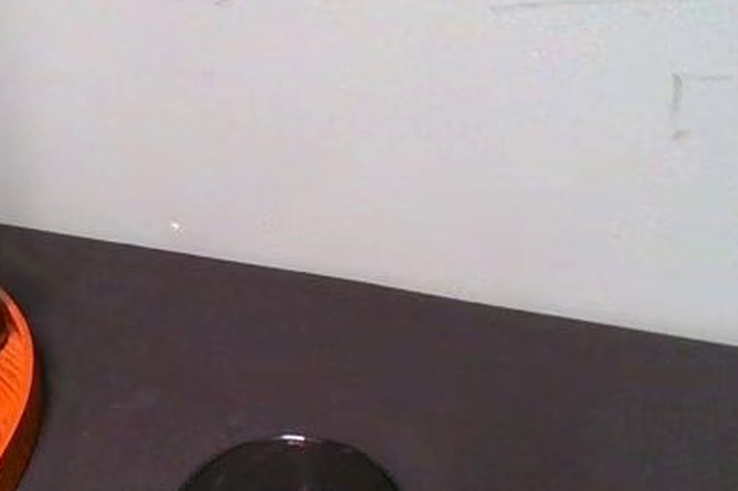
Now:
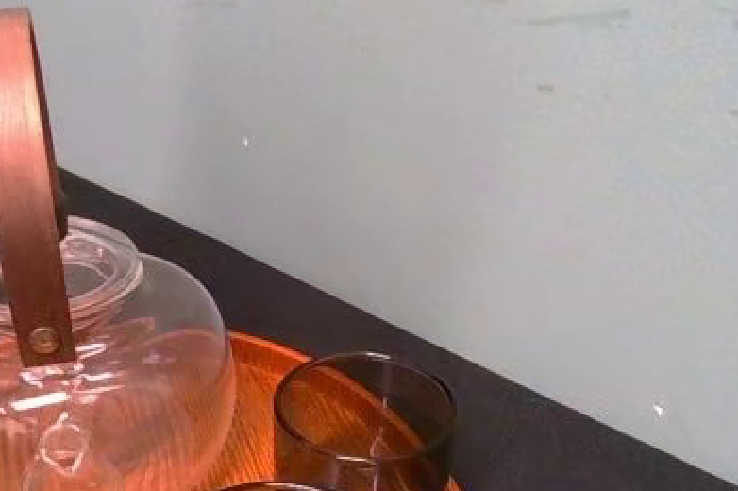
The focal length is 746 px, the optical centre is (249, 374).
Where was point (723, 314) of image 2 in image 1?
[180, 140]
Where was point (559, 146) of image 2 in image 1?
[42, 40]
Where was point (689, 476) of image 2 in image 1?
[197, 263]
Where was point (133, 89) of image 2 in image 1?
out of view
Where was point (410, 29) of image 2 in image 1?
out of view
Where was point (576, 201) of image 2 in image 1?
[68, 81]
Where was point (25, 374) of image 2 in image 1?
out of view
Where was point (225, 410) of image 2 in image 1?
out of view
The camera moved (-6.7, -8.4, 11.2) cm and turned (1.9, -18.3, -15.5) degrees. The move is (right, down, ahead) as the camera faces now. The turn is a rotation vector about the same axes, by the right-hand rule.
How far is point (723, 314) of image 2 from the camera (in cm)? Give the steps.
In image 1: (180, 140)
Lens distortion: small
Corrected for the turn = (180, 140) rotated by (-1.9, 18.3, 15.5) degrees = (482, 182)
Shift in x = 482 - 723 = -241 px
Pixels from centre = 482 - 249 = 233 px
Depth = (focal length * move right - pixels from centre * move ahead) / shift = (746 * (-6.7) - 233 * 11.2) / (-241) = (-4998.2 - 2609.6) / (-241) = -7607.8 / (-241) = 31.6 cm
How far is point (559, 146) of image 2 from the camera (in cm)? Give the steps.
In image 1: (42, 40)
Lens distortion: small
Corrected for the turn = (42, 40) rotated by (-1.9, 18.3, 15.5) degrees = (373, 65)
Shift in x = 373 - 559 = -186 px
Pixels from centre = 373 - 249 = 124 px
Depth = (focal length * move right - pixels from centre * move ahead) / shift = (746 * (-6.7) - 124 * 11.2) / (-186) = (-4998.2 - 1388.8) / (-186) = -6387 / (-186) = 34.3 cm
